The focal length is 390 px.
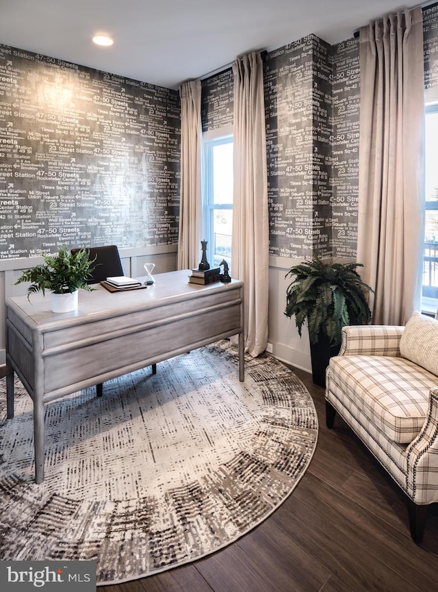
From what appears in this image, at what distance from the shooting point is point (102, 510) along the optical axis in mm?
1715

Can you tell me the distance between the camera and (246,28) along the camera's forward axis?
9.35 feet

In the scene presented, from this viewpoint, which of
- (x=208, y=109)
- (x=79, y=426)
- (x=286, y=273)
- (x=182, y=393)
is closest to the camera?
(x=79, y=426)

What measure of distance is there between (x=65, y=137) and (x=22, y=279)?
2035mm

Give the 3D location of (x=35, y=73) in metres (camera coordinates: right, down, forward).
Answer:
(-1.54, -1.87, 3.25)

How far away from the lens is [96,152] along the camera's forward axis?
3668 millimetres

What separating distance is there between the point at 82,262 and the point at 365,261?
207cm

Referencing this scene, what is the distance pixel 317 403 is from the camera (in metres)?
2.69

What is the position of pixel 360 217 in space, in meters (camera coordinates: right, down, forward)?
(1.07, -0.59, 2.94)

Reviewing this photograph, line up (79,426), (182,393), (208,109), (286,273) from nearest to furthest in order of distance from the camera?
(79,426)
(182,393)
(286,273)
(208,109)

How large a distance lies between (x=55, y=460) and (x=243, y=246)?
2.31 metres

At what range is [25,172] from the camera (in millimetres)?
3262

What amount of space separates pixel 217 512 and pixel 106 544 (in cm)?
48

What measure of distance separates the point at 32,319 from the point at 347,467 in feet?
5.85

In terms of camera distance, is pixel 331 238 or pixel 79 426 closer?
pixel 79 426

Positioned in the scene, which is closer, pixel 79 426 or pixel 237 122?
pixel 79 426

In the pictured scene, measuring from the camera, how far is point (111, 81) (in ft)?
12.2

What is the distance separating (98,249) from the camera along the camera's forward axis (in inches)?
120

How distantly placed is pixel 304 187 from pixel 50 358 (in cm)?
228

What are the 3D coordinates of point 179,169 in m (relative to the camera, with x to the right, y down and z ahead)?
(-0.45, -1.44, 4.39)

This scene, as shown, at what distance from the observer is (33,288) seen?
204cm

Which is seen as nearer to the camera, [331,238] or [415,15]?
[415,15]

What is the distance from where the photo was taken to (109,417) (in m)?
2.52
